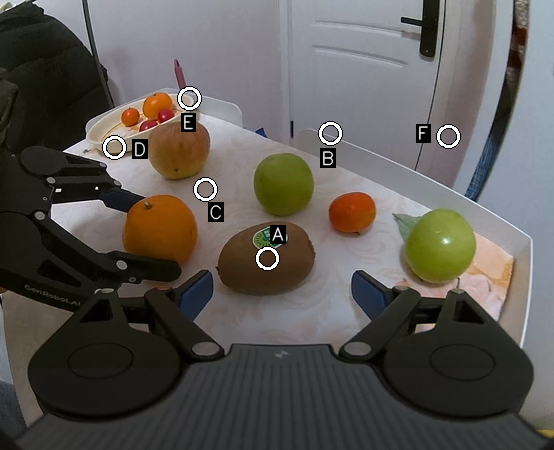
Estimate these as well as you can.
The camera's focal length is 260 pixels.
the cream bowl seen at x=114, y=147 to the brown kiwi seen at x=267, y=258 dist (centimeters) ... 31.2
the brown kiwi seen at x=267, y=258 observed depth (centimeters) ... 15.5
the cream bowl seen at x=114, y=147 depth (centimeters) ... 31.5
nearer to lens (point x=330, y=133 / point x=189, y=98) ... point x=189, y=98
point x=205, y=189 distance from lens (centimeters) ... 26.5
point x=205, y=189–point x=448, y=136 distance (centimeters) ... 102.9
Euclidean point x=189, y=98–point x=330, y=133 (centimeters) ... 104.0
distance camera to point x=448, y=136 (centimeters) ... 87.0
